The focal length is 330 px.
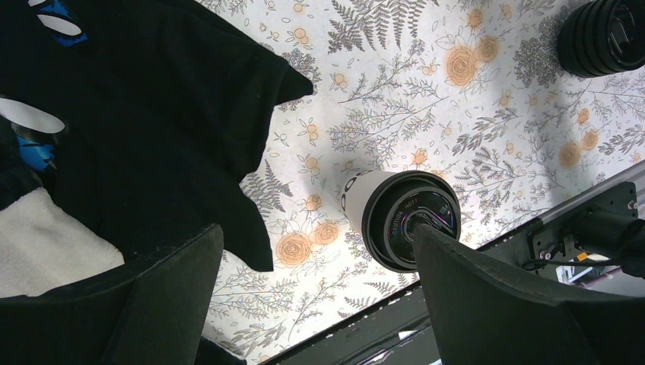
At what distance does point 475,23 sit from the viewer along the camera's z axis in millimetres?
381

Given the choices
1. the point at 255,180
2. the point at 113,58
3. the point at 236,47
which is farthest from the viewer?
the point at 255,180

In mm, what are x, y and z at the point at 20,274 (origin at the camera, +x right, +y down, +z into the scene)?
(-194, 57, 207)

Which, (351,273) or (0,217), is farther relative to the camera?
(351,273)

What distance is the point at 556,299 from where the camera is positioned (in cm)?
6.1

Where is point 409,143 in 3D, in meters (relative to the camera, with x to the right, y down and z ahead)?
(0.101, -0.050, 0.385)

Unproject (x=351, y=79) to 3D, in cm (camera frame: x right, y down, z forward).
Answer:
(2.9, -11.5, 35.2)

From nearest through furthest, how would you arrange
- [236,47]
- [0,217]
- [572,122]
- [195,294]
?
[195,294], [0,217], [236,47], [572,122]

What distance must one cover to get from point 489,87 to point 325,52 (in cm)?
21.3

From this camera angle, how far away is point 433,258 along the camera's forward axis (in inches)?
4.85

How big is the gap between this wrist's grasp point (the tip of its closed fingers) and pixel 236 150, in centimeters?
16.9

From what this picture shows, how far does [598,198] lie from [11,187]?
669 mm

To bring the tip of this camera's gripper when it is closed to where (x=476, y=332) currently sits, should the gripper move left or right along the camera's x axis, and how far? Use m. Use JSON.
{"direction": "right", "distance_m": 0.044}

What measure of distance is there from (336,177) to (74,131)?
0.239 m

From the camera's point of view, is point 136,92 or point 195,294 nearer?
point 195,294

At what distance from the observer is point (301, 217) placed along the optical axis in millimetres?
364

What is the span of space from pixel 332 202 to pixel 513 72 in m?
0.281

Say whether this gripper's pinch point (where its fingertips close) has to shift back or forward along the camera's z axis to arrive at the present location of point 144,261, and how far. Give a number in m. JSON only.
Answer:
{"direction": "back", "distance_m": 0.053}

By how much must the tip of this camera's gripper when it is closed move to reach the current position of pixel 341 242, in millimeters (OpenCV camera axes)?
(22, 48, 234)

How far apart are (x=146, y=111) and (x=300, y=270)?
0.227 m

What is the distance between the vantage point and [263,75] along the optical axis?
28.7cm

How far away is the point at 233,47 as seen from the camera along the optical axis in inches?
11.18

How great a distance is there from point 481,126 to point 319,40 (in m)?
0.229

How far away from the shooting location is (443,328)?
0.113 meters

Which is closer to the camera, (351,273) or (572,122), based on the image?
(351,273)

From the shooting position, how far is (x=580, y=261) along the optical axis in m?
0.489

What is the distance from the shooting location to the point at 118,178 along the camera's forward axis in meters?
0.261
